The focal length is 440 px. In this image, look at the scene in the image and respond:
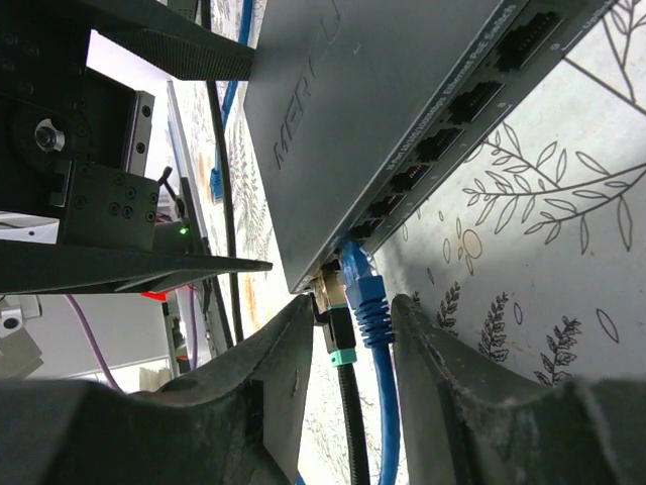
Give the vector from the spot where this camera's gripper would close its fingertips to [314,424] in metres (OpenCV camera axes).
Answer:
(-0.015, 0.086, 0.106)

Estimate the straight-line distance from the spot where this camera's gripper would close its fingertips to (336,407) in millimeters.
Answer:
96

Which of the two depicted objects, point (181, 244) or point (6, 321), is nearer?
point (181, 244)

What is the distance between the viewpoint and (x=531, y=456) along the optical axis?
0.130 ft

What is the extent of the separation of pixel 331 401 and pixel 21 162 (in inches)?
7.06

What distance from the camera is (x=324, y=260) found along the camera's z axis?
0.505ft

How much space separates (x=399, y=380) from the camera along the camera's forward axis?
0.124 metres

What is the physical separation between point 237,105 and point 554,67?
0.899ft

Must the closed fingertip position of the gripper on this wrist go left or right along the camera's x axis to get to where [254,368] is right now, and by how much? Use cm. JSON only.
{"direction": "left", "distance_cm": 2.3}

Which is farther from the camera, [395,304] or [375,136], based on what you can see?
[395,304]

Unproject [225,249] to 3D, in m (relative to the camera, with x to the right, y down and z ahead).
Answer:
(-0.096, 0.007, 0.443)

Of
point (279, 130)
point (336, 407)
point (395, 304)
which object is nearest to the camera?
point (395, 304)

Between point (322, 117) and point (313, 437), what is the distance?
19.8cm

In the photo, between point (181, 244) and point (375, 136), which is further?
point (181, 244)

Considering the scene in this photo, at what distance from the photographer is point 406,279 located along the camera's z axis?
0.147 metres

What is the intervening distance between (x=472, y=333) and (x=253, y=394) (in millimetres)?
73

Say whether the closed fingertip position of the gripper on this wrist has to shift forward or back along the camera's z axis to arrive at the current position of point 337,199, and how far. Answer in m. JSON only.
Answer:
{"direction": "back", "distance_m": 0.019}

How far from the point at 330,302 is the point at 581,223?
3.84 inches

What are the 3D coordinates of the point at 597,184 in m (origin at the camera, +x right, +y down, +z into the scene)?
(0.053, -0.011, 0.081)

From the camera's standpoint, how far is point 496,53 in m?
0.079

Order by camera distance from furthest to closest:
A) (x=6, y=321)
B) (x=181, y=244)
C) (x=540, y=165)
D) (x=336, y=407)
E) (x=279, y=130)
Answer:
(x=6, y=321), (x=181, y=244), (x=336, y=407), (x=279, y=130), (x=540, y=165)

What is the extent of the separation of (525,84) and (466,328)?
6.6 centimetres

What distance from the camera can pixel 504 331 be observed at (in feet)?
0.354

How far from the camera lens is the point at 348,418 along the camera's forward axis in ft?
0.512

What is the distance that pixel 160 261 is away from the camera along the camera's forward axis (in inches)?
7.55

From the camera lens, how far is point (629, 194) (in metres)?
0.075

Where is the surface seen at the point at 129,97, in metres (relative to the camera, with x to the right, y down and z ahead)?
(-0.101, -0.076, 0.238)
